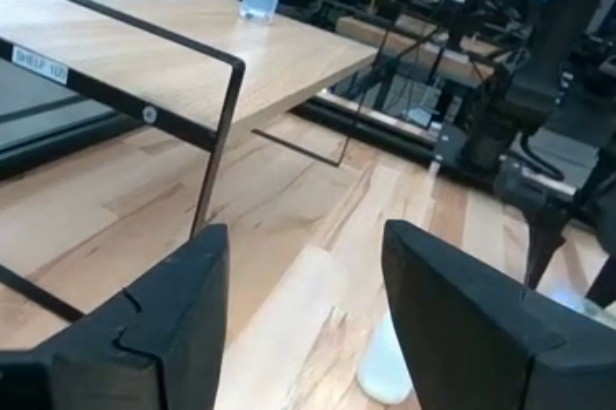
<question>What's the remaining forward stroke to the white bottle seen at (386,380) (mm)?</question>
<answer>Measured along the approach axis, the fingertips are short of the white bottle seen at (386,380) by 158 millimeters.</answer>
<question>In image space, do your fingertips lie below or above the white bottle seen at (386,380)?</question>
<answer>In the 2D image, the fingertips are above the white bottle seen at (386,380).</answer>
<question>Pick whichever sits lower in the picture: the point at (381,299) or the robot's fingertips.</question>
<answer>In the picture, the point at (381,299) appears lower than the robot's fingertips.</answer>
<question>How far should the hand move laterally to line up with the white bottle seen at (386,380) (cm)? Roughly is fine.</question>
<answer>Measured left/right from the fingertips, the white bottle seen at (386,380) sits 7 centimeters right.</answer>
